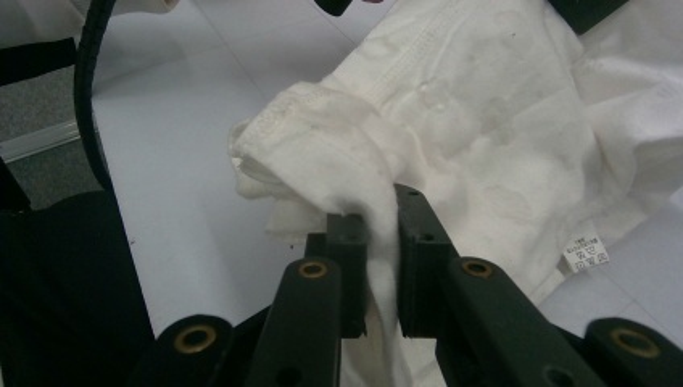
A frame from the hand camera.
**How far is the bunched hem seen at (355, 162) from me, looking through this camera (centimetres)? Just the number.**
9.6

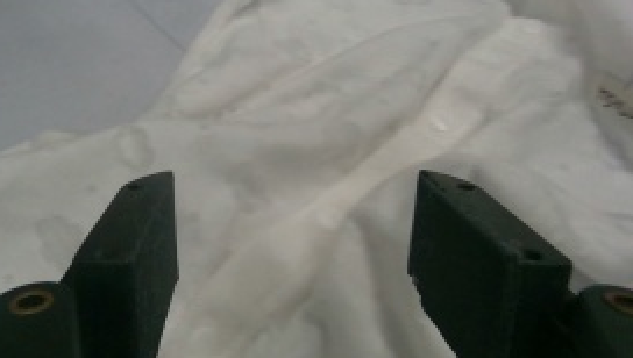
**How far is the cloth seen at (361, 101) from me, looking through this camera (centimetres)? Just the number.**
19.3

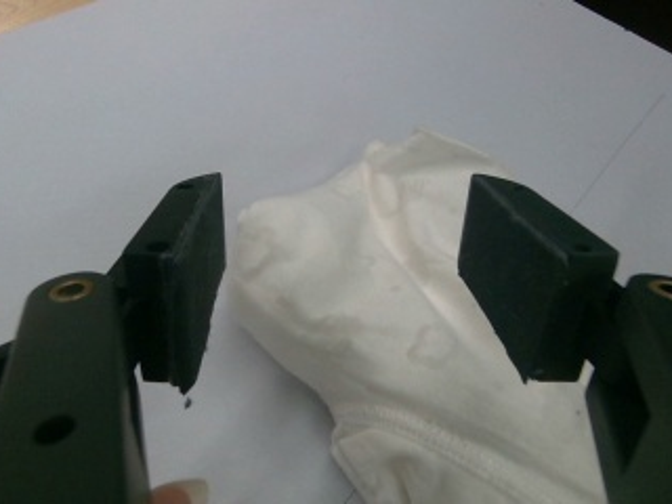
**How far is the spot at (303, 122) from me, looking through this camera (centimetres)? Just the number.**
25.0

